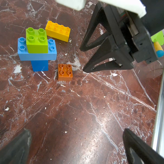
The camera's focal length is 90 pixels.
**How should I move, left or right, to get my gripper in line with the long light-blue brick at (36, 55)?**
Left, judging by the image.

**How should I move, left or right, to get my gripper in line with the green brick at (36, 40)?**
Left, judging by the image.

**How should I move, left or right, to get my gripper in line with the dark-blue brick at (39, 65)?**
Left, judging by the image.

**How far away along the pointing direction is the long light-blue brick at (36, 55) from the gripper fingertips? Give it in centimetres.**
10.4 centimetres along the approach axis.

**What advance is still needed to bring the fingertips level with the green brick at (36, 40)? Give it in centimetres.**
9.6 centimetres forward.

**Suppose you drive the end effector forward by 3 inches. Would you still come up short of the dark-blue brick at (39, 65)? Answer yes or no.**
Yes

